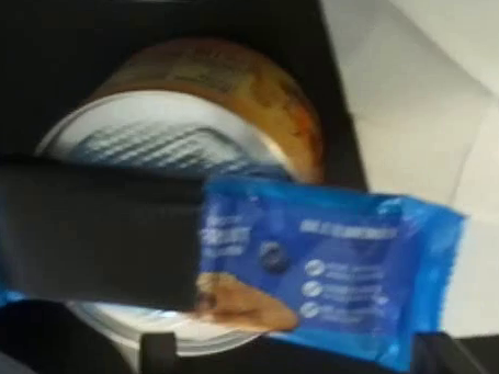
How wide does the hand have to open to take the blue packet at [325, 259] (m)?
0.039 m
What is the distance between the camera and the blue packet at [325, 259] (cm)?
18.4 cm
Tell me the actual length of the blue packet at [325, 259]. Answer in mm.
57 mm
